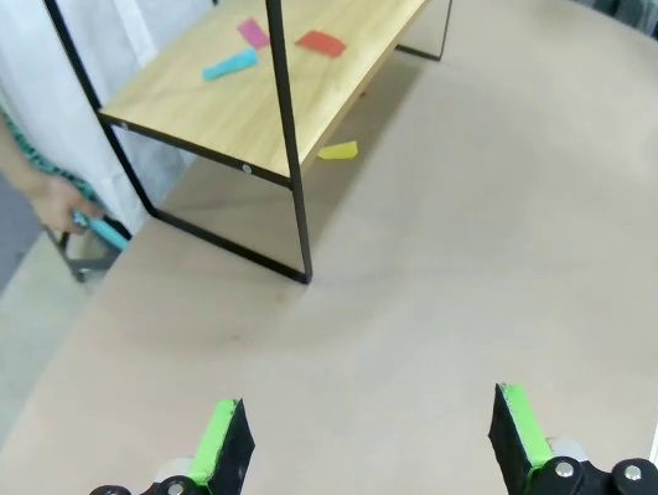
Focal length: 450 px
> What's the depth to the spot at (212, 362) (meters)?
Roughly 0.400 meters from the viewpoint.
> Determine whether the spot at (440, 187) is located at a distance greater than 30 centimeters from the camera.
yes
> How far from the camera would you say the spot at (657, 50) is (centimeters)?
Maybe 67.7 centimeters.
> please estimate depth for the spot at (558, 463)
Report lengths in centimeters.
Close to 8.5 centimeters.
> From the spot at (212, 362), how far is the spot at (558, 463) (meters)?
Close to 0.359 meters.
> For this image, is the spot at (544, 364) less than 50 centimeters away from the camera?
yes
